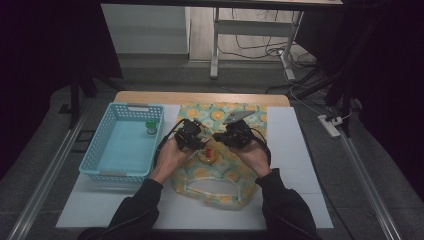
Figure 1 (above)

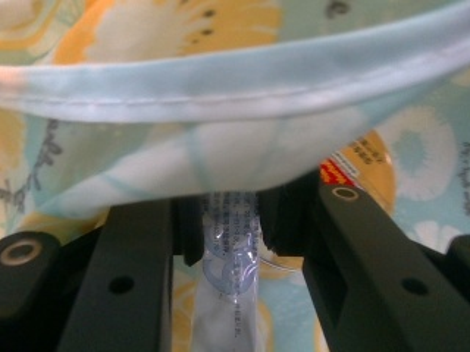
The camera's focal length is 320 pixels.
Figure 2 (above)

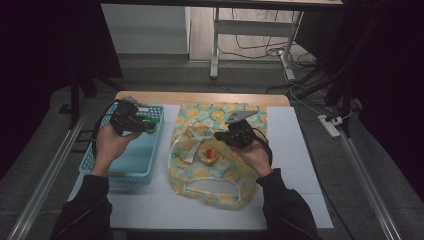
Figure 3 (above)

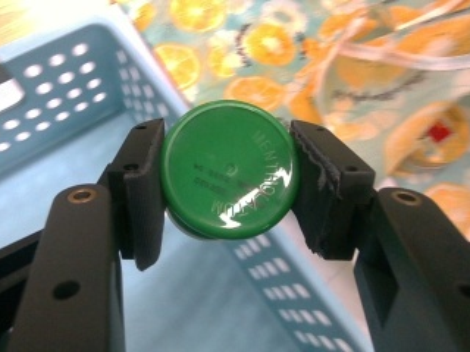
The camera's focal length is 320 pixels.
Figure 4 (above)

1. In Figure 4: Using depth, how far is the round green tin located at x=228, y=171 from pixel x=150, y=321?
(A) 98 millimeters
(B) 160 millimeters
(B) 160 millimeters
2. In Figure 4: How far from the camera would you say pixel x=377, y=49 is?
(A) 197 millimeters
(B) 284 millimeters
(A) 197 millimeters
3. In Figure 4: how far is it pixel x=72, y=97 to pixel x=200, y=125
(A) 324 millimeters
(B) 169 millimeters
(B) 169 millimeters
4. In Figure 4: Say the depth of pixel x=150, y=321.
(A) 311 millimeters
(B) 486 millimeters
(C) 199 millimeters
(C) 199 millimeters
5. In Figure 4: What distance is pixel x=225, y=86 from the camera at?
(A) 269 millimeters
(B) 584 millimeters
(A) 269 millimeters
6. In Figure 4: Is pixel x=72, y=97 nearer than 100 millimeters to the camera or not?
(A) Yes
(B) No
(B) No
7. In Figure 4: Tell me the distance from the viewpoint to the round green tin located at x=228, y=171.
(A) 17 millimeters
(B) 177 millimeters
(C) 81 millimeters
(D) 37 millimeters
(C) 81 millimeters
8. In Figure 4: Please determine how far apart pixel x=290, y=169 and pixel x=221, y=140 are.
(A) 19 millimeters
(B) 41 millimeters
(A) 19 millimeters
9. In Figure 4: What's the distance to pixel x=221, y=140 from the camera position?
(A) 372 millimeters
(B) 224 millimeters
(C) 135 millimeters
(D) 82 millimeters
(D) 82 millimeters
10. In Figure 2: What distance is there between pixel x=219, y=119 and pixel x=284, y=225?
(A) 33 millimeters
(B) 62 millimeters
(A) 33 millimeters
